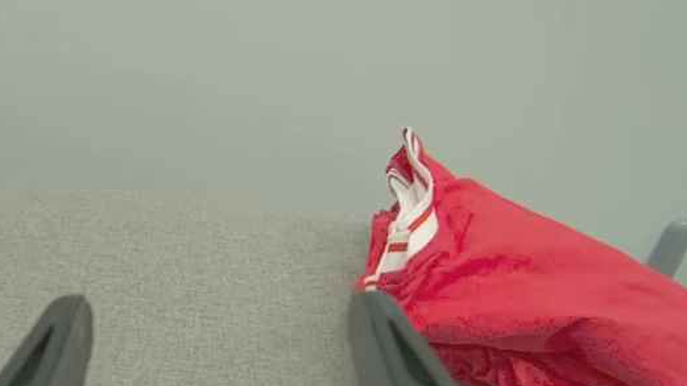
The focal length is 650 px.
Prompt: How far does the spot at pixel 338,269 sit from the garment at 579,343? Give it in cm.
Response: Around 14.6 centimetres

Prompt: Please determine whether the spot at pixel 338,269 is closer to the camera than the spot at pixel 157,353.
Response: No

Prompt: What's the depth to the spot at pixel 195,46? Give it in cm.
Response: Around 75.0 centimetres

Prompt: Depth reading at the garment at 579,343? Give it in cm.
Response: Around 29.0 centimetres

Prompt: How far off is the spot at pixel 658,319 from whoever took this picture? Give it in cm.
Response: Around 32.1 centimetres

Prompt: farther from camera: the spot at pixel 253,380 than the spot at pixel 666,129?
Response: No

